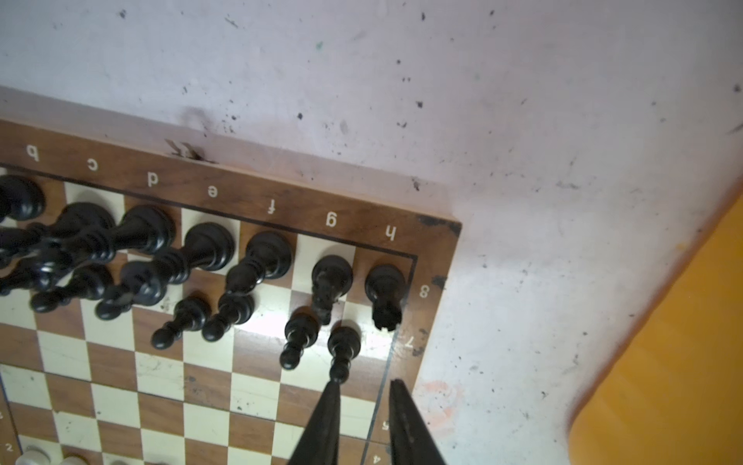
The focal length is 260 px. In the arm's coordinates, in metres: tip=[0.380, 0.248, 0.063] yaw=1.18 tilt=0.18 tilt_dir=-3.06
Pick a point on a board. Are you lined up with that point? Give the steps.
Board: at (104, 399)
Where the gripper would land: (367, 336)
Gap right in the picture: about -0.146 m
Gap up in the picture: about -0.044 m
Picture right, in the arm's axes = (cos(yaw), sin(yaw)) = (cos(1.18), sin(1.18)) = (0.381, 0.925)
Picture up, in the arm's axes = (-sin(yaw), cos(yaw)) = (-0.925, 0.381)
Move = gap right * picture right + gap up * picture up = -0.146 * (0.381, 0.925) + (-0.044) * (-0.925, 0.381) = (-0.015, -0.152) m
Target = tip + move = (0.380, 0.248) + (-0.015, -0.152) = (0.365, 0.096) m
Distance to move = sqrt((-0.015)^2 + (-0.152)^2) = 0.153 m
Lined up (within 0.02 m)? 0.153 >= 0.02, so no
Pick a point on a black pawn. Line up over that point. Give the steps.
Black pawn: at (192, 310)
Where the gripper would land: (367, 336)
Gap right in the picture: about -0.079 m
Gap up in the picture: about 0.014 m
Picture right, in the arm's axes = (cos(yaw), sin(yaw)) = (cos(1.18), sin(1.18)) = (0.381, 0.925)
Picture up, in the arm's axes = (-sin(yaw), cos(yaw)) = (-0.925, 0.381)
Move = gap right * picture right + gap up * picture up = -0.079 * (0.381, 0.925) + 0.014 * (-0.925, 0.381) = (-0.043, -0.068) m
Target = tip + move = (0.380, 0.248) + (-0.043, -0.068) = (0.337, 0.180) m
Distance to move = sqrt((-0.043)^2 + (-0.068)^2) = 0.080 m
Already lined up (within 0.02 m)? 0.080 >= 0.02, so no
